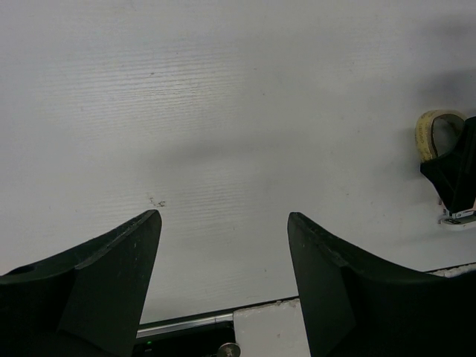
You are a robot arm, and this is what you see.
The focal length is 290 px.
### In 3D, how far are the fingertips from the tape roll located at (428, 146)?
approx. 0.296 meters

